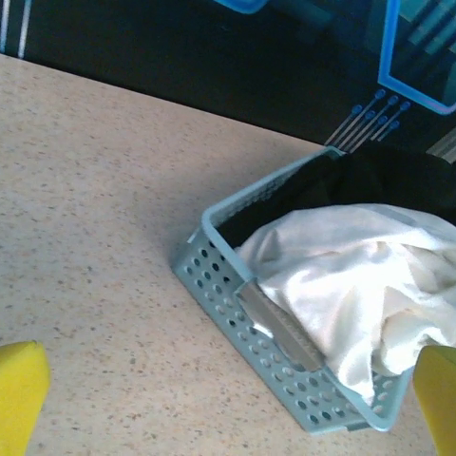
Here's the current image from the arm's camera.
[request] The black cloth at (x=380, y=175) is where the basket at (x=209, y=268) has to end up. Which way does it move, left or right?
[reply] right
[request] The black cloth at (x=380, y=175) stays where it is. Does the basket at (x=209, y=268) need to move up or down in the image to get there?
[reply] up
